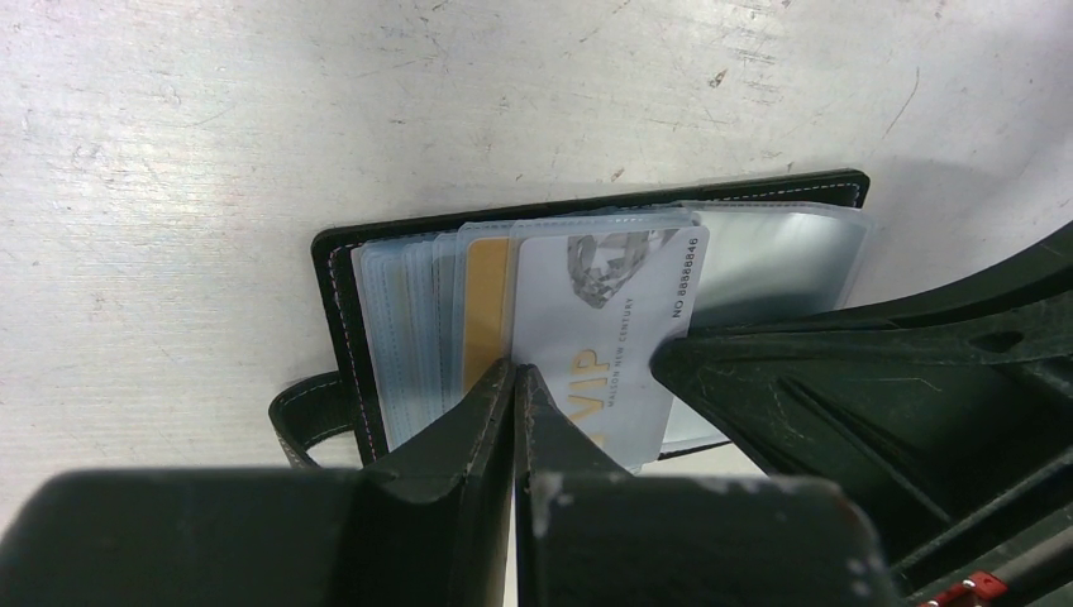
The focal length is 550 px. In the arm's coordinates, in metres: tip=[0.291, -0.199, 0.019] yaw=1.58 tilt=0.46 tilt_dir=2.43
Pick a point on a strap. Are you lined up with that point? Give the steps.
Strap: at (310, 405)
Where the gripper would land: (501, 344)
Error right in the image ≈ -0.054 m
Error up in the image ≈ -0.007 m
Image right, in the arm's axes = (cos(yaw), sin(yaw)) = (cos(1.58), sin(1.58)) = (-0.009, 1.000)
Image up, in the arm's axes = (-sin(yaw), cos(yaw)) = (-1.000, -0.009)
Move = error right · image right + error up · image up = -0.054 · (-0.009, 1.000) + (-0.007) · (-1.000, -0.009) = (0.007, -0.054) m
New position = tip + move = (0.291, -0.199) + (0.007, -0.054) = (0.298, -0.253) m
Length of the move = √(0.007² + (-0.054)²) = 0.054 m
Lined up (within 0.02 m)? 0.054 ≥ 0.02, so no
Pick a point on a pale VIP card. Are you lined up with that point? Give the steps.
Pale VIP card: at (605, 294)
Where the gripper would land: (501, 344)
Error right in the image ≈ 0.027 m
Error up in the image ≈ 0.018 m
Image right, in the arm's axes = (cos(yaw), sin(yaw)) = (cos(1.58), sin(1.58)) = (-0.009, 1.000)
Image up, in the arm's axes = (-sin(yaw), cos(yaw)) = (-1.000, -0.009)
Move = error right · image right + error up · image up = 0.027 · (-0.009, 1.000) + 0.018 · (-1.000, -0.009) = (-0.018, 0.027) m
New position = tip + move = (0.291, -0.199) + (-0.018, 0.027) = (0.273, -0.172) m
Length of the move = √((-0.018)² + 0.027²) = 0.032 m
Lined up (within 0.02 m)? 0.032 ≥ 0.02, so no
